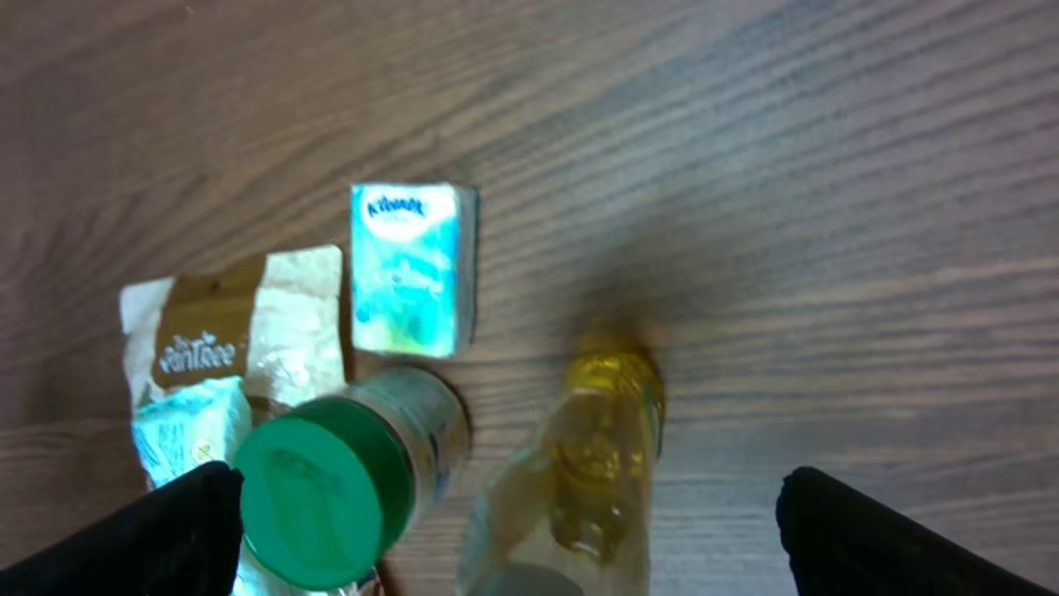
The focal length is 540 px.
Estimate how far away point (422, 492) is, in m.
0.209
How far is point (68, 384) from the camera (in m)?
0.339
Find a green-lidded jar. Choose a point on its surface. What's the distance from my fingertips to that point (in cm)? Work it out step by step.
Where the fingertips would meet: at (523, 492), depth ≈ 9.5 cm
Green-lidded jar: at (348, 464), depth ≈ 18.4 cm
Ahead = object depth - fingertip depth = 18.4 - 9.5 = 8.9 cm
Right of the fingertips ≈ -6.0 cm
Down from the fingertips ≈ 2.3 cm
Total distance = sqrt(ahead^2 + right^2 + down^2) = sqrt(8.9^2 + (-6.0)^2 + 2.3^2) = 11.0 cm
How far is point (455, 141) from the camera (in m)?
0.249
